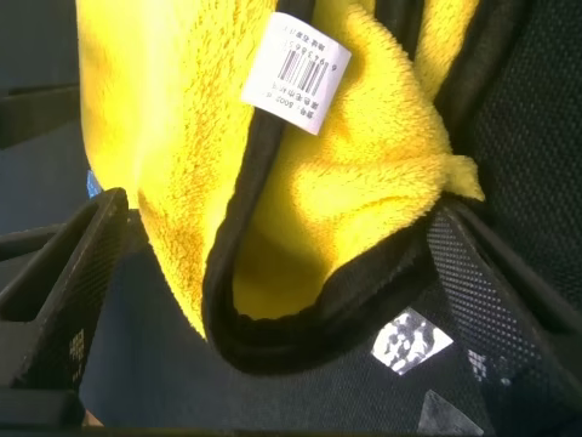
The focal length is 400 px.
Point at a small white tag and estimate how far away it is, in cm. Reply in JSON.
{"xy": [296, 74], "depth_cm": 9.6}
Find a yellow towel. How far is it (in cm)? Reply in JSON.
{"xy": [193, 182], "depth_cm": 11.0}
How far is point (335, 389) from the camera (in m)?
0.171
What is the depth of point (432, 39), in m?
0.111
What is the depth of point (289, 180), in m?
0.109
